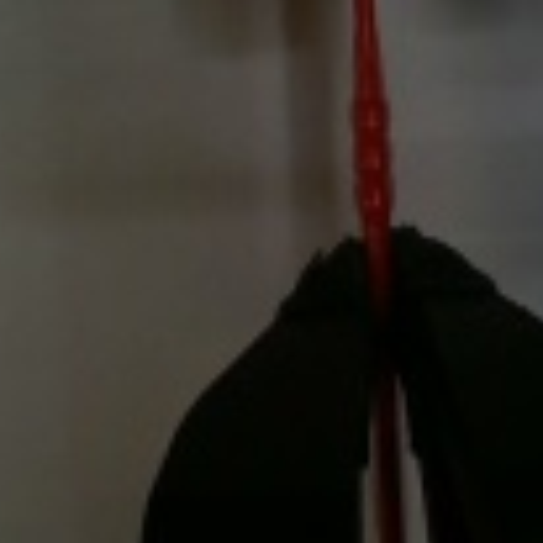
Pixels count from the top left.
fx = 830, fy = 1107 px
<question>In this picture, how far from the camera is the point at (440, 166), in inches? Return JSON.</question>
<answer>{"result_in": 7.3}</answer>
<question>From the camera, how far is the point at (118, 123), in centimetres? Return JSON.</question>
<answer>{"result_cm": 20.1}</answer>
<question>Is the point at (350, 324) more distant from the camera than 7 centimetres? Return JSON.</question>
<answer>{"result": true}</answer>
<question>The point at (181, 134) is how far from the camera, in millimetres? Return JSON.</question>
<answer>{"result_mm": 198}</answer>
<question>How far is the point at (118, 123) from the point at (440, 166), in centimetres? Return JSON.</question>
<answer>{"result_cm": 7.7}</answer>
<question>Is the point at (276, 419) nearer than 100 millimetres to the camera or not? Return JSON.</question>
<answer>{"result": true}</answer>
